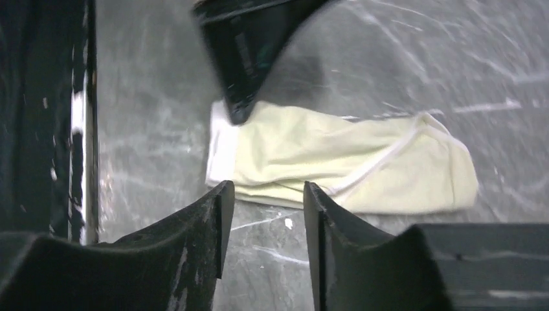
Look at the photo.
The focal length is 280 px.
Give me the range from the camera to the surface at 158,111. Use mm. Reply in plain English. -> Measured from the camera, the surface at 158,111 is 222mm away.
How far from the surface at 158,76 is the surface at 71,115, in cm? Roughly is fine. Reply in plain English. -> Measured in 3D, the distance from the surface at 71,115 to the surface at 158,76 is 7cm.
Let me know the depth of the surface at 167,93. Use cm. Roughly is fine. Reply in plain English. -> The range from the camera to the surface at 167,93 is 23cm.
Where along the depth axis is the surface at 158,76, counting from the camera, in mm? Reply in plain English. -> The surface at 158,76 appears at a camera distance of 230mm.
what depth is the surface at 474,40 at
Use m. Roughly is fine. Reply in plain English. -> The z-distance from the camera to the surface at 474,40 is 0.33m.
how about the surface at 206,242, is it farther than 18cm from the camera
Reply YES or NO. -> NO
